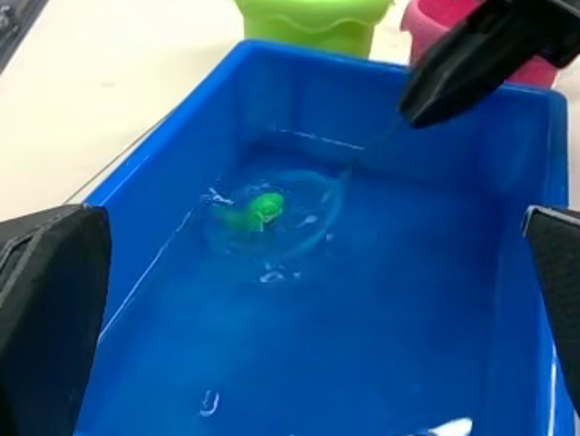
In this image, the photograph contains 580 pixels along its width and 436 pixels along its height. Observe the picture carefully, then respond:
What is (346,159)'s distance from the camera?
0.385 meters

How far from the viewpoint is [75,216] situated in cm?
8.1

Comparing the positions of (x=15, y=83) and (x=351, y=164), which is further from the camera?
(x=15, y=83)

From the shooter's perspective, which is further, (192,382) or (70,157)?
(70,157)

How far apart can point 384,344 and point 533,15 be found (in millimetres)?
156

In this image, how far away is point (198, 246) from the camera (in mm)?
327

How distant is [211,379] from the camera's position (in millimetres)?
260

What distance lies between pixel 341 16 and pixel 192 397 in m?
0.261

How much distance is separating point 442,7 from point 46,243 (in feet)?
1.392

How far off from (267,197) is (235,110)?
5.5 centimetres

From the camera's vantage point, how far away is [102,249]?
3.58 inches

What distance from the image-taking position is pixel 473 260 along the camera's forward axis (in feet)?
1.054

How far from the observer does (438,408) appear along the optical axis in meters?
0.252

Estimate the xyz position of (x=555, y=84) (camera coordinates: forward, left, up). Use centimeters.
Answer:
(52.5, -22.0, 11.0)

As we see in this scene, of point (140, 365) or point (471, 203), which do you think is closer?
point (140, 365)

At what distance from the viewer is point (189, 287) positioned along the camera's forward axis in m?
0.302

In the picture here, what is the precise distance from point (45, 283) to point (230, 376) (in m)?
0.204

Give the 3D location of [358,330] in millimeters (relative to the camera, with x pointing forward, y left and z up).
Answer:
(284, -31, -51)

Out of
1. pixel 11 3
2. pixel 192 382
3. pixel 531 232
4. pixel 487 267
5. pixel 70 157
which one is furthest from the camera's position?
pixel 11 3

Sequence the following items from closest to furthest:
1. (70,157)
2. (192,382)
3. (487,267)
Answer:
1. (192,382)
2. (487,267)
3. (70,157)

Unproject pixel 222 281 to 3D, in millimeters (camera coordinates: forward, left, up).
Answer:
(306, 33, -31)

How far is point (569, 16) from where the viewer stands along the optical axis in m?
0.262
